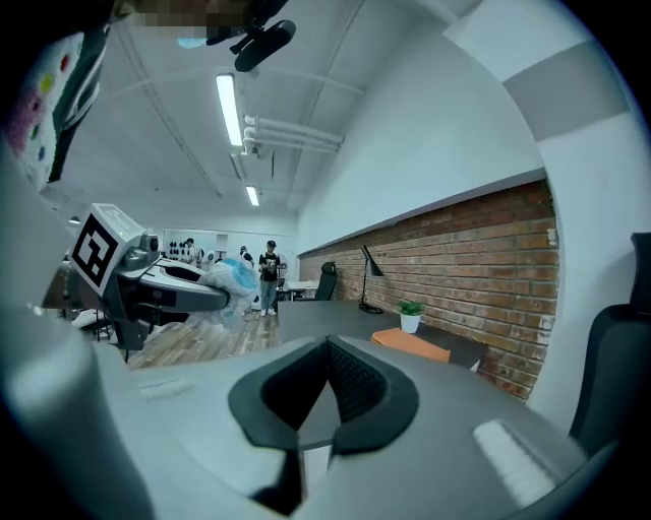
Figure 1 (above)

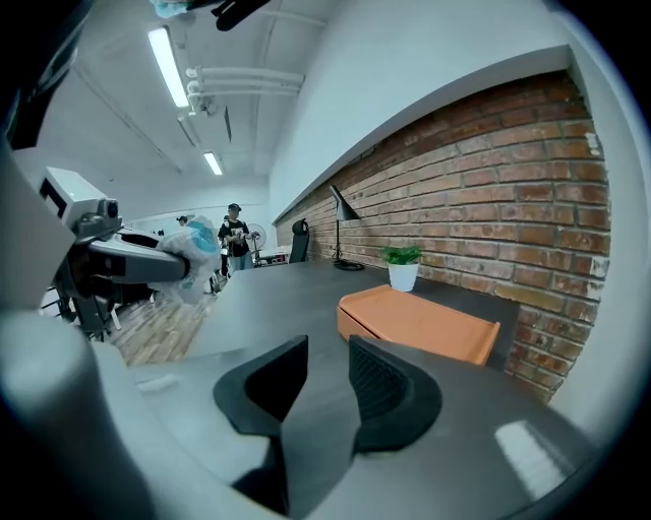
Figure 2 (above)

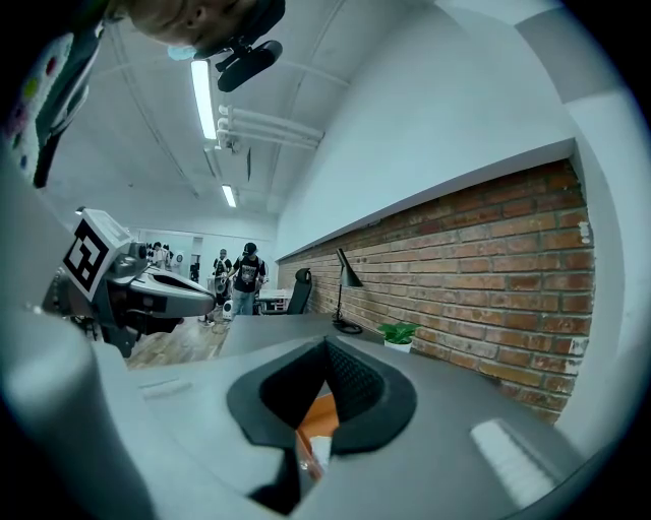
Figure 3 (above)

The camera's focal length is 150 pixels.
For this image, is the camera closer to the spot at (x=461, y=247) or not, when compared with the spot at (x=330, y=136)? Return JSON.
{"estimate": true}
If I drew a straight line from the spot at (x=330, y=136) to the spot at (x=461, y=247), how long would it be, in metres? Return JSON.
{"estimate_m": 1.7}
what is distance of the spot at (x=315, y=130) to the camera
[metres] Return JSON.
{"estimate_m": 1.6}
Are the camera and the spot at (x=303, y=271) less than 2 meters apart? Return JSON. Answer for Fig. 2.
{"estimate": true}
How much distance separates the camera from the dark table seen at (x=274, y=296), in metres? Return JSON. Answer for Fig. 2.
{"estimate_m": 0.6}
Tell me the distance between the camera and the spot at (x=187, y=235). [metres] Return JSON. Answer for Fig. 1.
{"estimate_m": 4.5}
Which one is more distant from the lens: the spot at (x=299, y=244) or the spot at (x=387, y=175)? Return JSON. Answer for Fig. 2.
{"estimate": "spot at (x=299, y=244)"}
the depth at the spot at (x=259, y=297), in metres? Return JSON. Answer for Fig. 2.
{"estimate_m": 0.5}
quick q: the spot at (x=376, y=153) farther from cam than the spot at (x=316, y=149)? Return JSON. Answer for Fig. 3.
{"estimate": false}
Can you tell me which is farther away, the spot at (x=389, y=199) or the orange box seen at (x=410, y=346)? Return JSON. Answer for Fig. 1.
{"estimate": "spot at (x=389, y=199)"}
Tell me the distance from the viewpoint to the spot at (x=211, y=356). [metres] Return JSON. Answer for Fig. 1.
{"estimate_m": 1.4}
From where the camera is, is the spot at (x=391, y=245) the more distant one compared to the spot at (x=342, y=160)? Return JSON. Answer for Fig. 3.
{"estimate": false}
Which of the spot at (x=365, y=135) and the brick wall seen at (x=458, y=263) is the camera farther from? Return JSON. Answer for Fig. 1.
{"estimate": "spot at (x=365, y=135)"}
